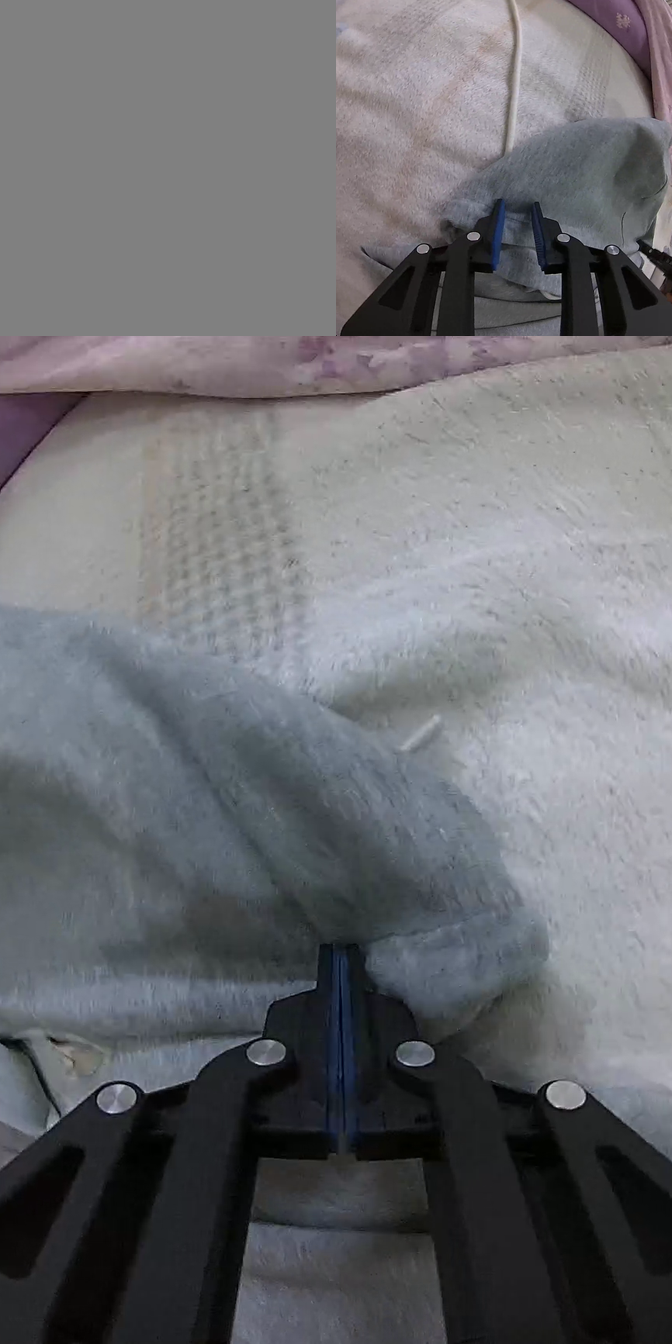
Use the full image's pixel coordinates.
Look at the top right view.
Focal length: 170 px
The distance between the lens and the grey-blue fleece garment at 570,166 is 0.120 metres.
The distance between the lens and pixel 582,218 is 0.135 metres.
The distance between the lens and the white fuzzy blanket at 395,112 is 0.103 metres.
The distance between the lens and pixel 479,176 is 0.119 metres.
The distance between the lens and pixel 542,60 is 0.139 metres.
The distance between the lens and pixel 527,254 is 0.120 metres.
